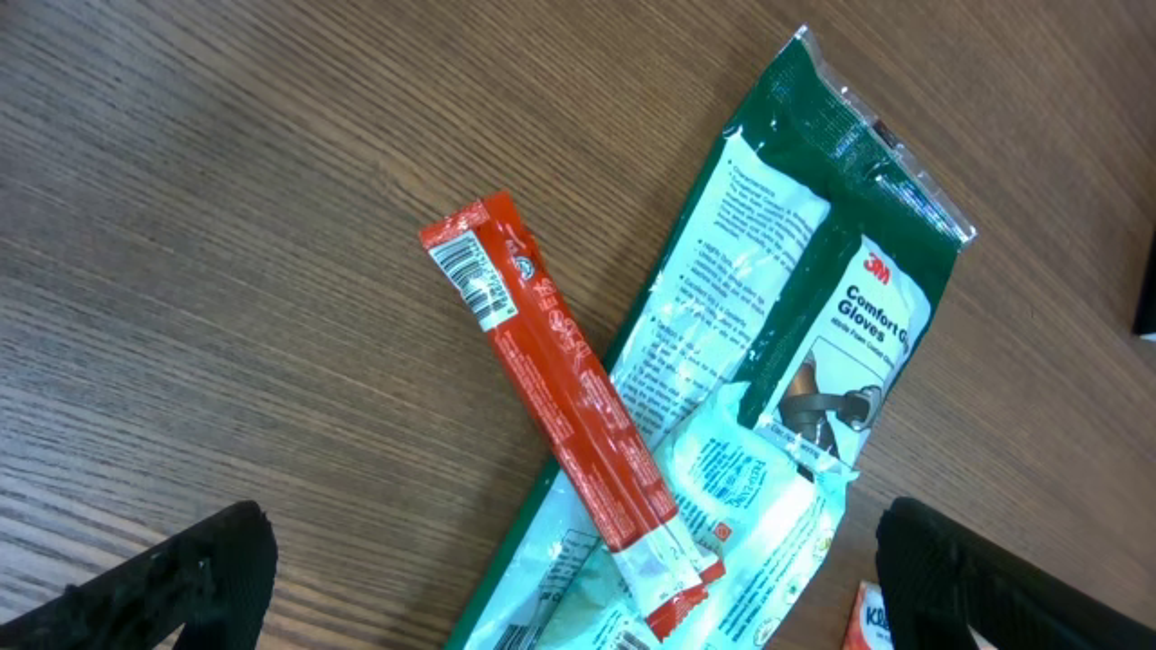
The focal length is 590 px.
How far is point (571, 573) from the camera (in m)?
0.210
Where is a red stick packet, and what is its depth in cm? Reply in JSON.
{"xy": [479, 244], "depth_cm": 19.2}
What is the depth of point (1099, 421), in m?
0.339
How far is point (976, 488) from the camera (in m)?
0.306
